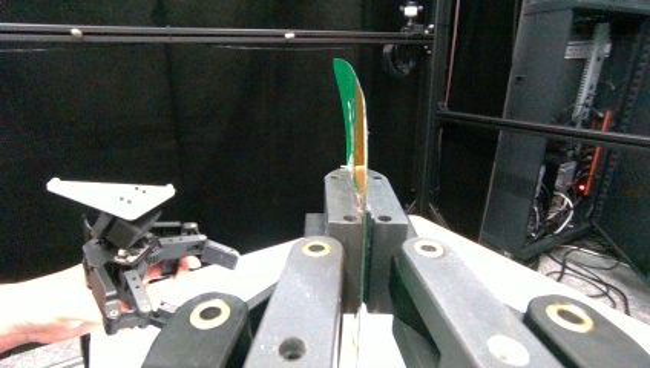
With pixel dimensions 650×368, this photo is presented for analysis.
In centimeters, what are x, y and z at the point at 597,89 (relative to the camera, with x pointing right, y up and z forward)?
(130.3, 45.0, 158.0)

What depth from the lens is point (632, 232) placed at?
4.589 ft

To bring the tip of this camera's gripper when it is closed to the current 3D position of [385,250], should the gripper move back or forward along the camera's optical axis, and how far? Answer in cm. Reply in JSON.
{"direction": "back", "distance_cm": 3.2}

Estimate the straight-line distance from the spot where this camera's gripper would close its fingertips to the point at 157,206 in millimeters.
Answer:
260

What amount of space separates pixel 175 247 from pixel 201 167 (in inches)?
35.33

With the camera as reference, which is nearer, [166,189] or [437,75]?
[166,189]

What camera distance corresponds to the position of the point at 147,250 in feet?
1.007

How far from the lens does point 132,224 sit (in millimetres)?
289

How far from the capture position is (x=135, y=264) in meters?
0.293

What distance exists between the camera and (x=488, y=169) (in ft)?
4.442

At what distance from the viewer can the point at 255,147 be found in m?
1.243

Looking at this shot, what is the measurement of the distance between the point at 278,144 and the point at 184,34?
0.486 m

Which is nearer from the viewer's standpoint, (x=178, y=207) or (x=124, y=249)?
(x=124, y=249)

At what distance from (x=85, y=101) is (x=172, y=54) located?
286 millimetres

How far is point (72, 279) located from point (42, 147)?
0.887 meters

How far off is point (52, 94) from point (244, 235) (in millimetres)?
752

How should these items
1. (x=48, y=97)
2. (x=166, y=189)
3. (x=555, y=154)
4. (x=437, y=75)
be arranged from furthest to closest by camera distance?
(x=555, y=154)
(x=437, y=75)
(x=48, y=97)
(x=166, y=189)

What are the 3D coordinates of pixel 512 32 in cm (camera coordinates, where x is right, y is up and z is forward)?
(66.2, 53.0, 116.2)

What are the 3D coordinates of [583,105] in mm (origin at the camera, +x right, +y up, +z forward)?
(1247, 379, 1592)

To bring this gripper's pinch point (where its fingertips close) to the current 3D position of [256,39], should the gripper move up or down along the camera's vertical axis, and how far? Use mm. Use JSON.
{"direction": "up", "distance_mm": 456}

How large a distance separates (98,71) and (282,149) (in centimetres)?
62.6

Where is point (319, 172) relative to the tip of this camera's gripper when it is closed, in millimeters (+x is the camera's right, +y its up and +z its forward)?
(-29, 53, 1282)

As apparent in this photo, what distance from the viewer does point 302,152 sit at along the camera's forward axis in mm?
1335

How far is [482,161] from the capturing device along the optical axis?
136.8cm

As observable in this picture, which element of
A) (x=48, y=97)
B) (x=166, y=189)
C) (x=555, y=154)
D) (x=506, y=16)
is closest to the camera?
(x=166, y=189)

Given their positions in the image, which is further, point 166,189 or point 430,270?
point 166,189

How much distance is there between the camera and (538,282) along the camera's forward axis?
0.486 metres
